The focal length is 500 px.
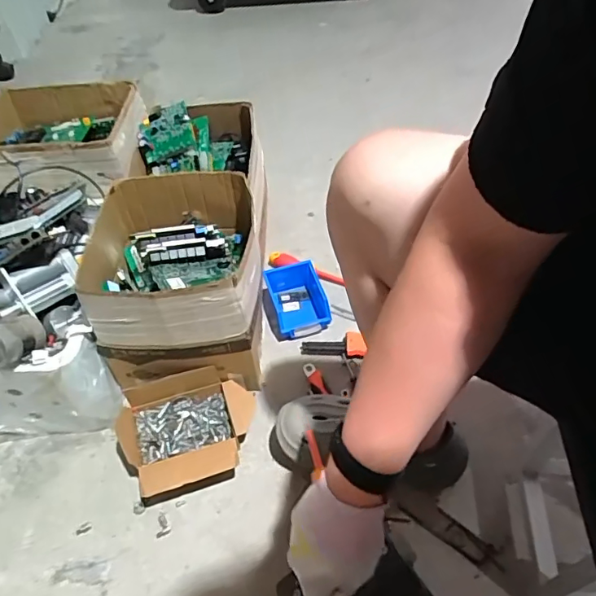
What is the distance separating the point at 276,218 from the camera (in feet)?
3.970

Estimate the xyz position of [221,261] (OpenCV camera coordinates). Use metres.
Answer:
(-0.133, -0.063, 0.859)

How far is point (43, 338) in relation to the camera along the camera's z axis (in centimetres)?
74.8

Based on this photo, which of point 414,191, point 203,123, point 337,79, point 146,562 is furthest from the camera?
point 337,79

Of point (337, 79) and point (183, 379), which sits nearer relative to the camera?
point (183, 379)

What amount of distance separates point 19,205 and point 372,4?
162.6 centimetres

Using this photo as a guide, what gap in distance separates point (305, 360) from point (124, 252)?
1.297 ft

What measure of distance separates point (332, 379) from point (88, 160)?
59.9 centimetres

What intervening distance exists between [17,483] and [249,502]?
394 millimetres

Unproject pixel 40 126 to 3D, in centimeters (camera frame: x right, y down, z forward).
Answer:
(-56.0, -37.3, 107.8)

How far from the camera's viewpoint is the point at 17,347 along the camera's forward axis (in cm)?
70.8

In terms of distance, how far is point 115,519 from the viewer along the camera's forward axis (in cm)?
77.5

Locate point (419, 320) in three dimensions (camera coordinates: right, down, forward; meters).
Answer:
(0.096, 0.018, 0.389)

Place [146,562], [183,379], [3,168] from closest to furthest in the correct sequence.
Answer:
1. [146,562]
2. [183,379]
3. [3,168]

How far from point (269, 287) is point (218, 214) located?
0.649ft

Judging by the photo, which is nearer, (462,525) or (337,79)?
(462,525)

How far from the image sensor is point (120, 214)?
883 millimetres

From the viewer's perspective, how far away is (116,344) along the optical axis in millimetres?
791

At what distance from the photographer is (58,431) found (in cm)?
87.5

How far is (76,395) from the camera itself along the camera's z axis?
0.798m

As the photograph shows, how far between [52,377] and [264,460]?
0.359 meters

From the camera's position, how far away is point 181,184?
883 mm

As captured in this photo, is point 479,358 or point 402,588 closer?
point 479,358
